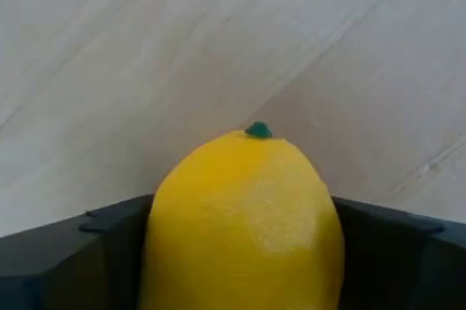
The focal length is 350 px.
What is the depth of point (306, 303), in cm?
7.5
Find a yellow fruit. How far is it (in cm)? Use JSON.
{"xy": [243, 255], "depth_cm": 7.2}
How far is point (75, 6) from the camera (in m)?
0.090
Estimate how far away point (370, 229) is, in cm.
7.5
